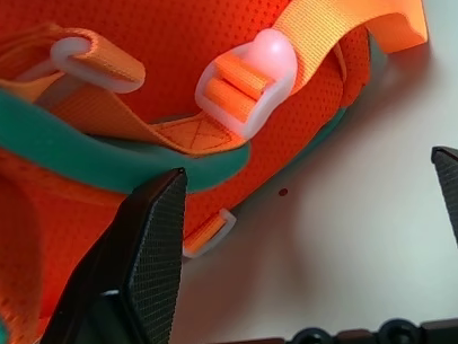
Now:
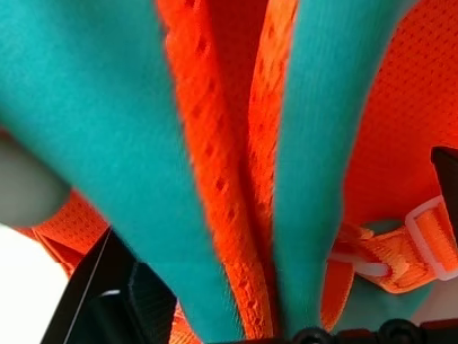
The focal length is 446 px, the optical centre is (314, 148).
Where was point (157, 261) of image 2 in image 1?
moved
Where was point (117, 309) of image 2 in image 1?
on the gripper
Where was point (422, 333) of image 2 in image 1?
on the gripper
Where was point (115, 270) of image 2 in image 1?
on the gripper
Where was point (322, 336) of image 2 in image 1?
on the gripper
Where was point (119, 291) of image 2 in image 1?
on the gripper
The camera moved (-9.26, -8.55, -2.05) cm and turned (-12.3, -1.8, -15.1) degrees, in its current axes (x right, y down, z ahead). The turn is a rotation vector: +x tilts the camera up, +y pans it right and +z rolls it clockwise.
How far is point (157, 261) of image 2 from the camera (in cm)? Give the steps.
In image 1: it moved, so can't triangulate
Depth by eye ≈ 8.5 cm
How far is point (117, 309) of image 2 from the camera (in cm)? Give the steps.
In image 1: it moves with the camera, so can't triangulate
Depth by eye ≈ 8.5 cm
